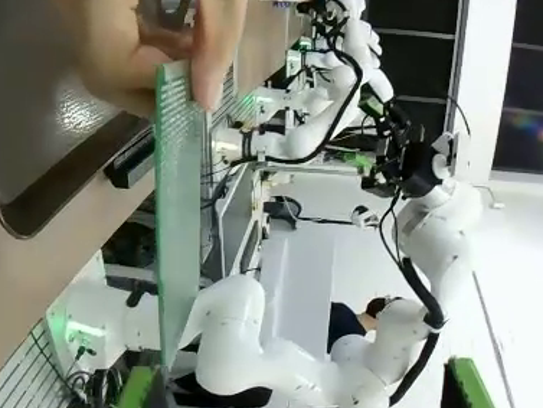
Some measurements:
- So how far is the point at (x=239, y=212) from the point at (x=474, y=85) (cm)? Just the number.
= 394.1
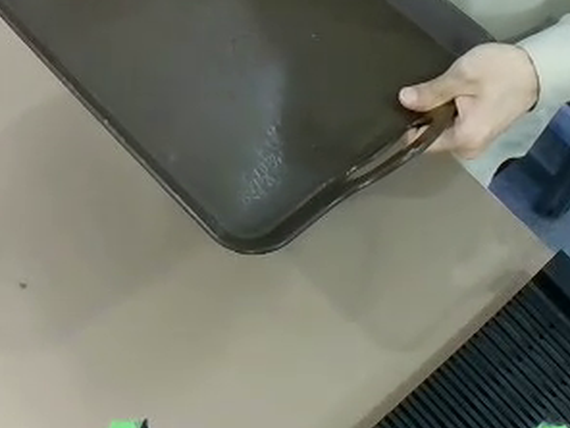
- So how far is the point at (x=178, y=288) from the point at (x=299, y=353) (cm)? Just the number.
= 12.3
